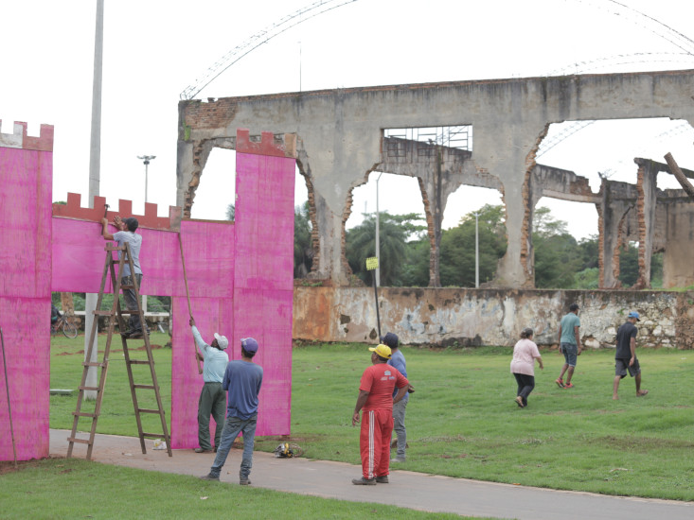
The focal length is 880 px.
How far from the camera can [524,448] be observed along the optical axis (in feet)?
39.9

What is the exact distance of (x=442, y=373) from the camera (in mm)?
20431

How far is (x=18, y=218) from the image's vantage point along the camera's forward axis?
36.8 ft

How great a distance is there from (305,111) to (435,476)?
66.5 ft

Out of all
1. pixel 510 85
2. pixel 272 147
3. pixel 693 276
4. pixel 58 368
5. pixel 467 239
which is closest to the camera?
pixel 272 147

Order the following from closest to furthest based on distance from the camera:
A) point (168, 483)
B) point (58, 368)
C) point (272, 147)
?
point (168, 483) → point (272, 147) → point (58, 368)

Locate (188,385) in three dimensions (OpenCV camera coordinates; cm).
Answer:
(-228, 181, 1269)

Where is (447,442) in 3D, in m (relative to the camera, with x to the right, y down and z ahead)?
(1.44, 2.63, 12.74)

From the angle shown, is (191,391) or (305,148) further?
(305,148)

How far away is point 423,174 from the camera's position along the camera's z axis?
1421 inches

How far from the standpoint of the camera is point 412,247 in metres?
70.3

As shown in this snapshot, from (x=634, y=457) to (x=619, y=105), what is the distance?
1701cm

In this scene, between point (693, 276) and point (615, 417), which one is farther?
point (693, 276)

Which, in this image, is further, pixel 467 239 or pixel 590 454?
pixel 467 239

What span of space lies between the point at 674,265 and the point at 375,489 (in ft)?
117

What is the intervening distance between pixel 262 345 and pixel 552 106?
53.9ft

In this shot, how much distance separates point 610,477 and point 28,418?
7042 mm

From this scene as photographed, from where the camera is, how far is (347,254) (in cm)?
6289

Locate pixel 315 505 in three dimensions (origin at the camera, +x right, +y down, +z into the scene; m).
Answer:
(-0.30, 2.32, 8.34)

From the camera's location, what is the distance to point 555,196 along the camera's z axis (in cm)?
4057

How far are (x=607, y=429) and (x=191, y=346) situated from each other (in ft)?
20.9

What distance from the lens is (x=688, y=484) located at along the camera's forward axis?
949 cm

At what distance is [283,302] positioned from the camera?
13.6 meters
